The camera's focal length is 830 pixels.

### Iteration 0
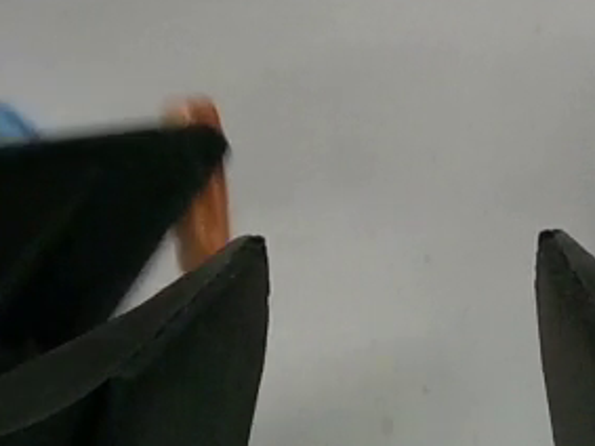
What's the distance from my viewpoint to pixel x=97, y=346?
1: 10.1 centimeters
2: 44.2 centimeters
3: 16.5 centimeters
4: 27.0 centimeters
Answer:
1: 10.1 centimeters

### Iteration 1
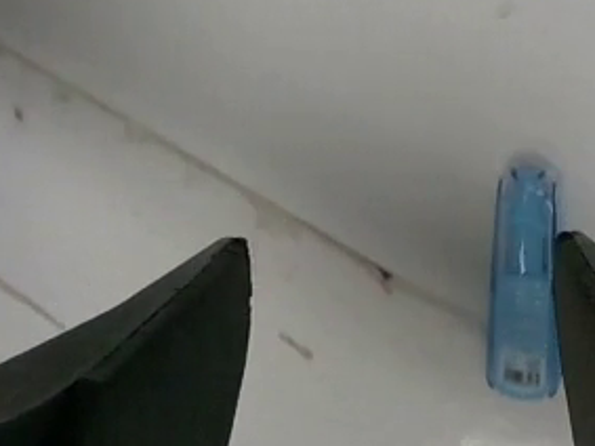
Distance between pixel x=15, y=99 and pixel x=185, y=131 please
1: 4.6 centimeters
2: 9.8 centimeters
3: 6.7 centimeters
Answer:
2: 9.8 centimeters
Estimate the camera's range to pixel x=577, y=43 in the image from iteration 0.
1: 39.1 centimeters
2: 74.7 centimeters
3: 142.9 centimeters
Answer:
1: 39.1 centimeters
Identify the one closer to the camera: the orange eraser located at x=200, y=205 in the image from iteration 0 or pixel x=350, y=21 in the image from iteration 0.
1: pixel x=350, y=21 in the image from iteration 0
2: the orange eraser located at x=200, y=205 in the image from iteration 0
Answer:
2: the orange eraser located at x=200, y=205 in the image from iteration 0
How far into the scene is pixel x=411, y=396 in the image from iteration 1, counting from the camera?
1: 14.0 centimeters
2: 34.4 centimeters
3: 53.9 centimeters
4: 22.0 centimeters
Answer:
2: 34.4 centimeters
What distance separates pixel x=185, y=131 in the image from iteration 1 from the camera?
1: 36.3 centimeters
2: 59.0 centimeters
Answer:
1: 36.3 centimeters
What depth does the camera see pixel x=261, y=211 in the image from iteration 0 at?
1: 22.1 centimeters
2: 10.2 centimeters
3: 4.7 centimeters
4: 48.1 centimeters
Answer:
4: 48.1 centimeters
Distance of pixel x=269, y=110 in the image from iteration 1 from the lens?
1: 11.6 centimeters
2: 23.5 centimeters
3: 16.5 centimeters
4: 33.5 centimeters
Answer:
4: 33.5 centimeters
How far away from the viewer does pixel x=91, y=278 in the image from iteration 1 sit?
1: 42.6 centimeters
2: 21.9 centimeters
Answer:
1: 42.6 centimeters
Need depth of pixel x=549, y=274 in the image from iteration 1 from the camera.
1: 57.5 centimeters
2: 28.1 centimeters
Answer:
2: 28.1 centimeters
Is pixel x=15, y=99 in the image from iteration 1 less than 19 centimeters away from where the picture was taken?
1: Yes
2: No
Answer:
2: No
